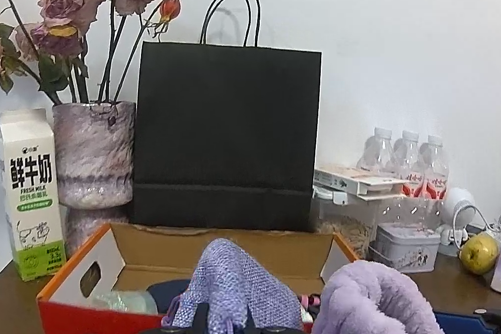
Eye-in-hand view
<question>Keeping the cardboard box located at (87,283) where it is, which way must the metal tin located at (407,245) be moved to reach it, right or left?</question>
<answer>left</answer>
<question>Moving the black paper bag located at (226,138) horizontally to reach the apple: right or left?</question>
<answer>right</answer>
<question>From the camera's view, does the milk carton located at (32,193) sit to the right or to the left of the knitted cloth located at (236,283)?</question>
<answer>left</answer>
